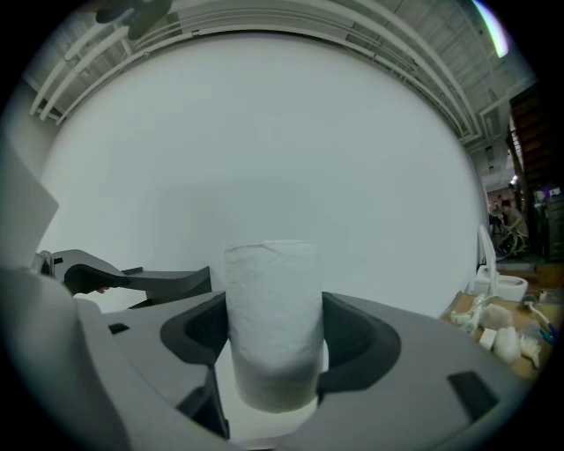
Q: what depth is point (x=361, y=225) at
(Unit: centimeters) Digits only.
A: 30.3
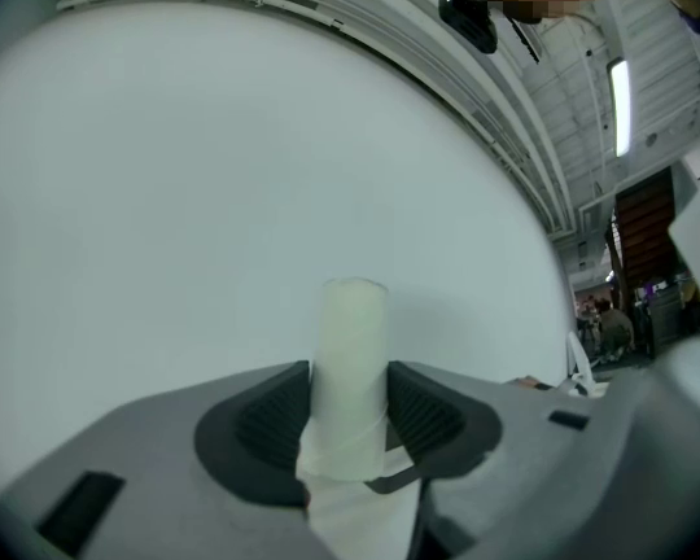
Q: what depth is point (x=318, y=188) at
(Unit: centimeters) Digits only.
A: 29.0
